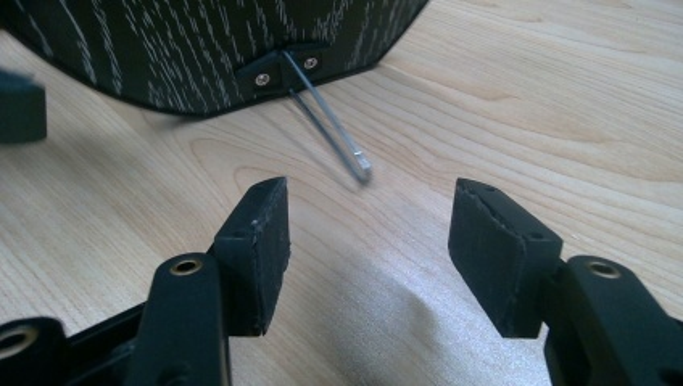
Need depth of the thin metal leg at 335,121 from the camera. Tell me briefly. -> Roughly 170 mm from the viewpoint.
Tell me the distance from the camera to the point at 490,164. Tell me briefly. -> That's 159 mm.
Is the point at 389,243 out past 330 mm from the camera? Answer yes or no. -> no
How much is the distance from the point at 434,98 to the thin metal leg at 335,121? Tell me briefly. -> Roughly 57 mm.
Let me know the depth of the point at 434,98. Tell me briefly. -> The point at 434,98 sits about 187 mm away.
